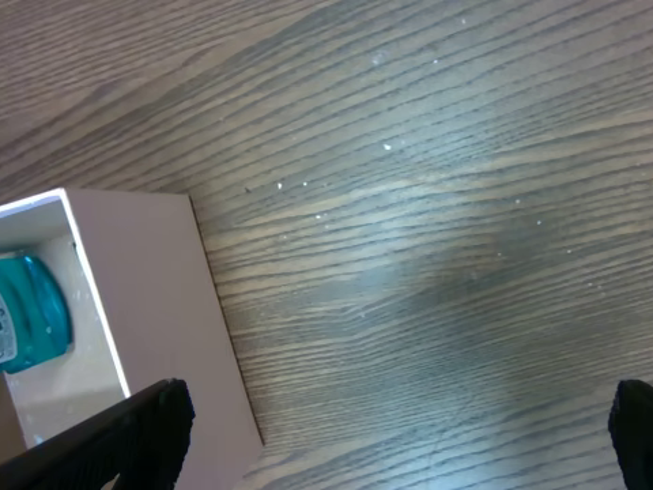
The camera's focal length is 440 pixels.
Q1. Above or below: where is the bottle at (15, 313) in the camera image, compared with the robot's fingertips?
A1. The bottle at (15, 313) appears above the robot's fingertips in the camera image.

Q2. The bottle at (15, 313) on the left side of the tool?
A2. yes

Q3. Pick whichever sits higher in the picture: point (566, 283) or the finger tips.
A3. Point (566, 283) is higher in the picture.

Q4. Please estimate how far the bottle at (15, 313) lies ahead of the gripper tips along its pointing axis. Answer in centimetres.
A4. Estimated 16.3cm.

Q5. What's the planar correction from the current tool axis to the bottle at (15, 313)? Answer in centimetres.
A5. Move 24.5cm left and 8.7cm down.

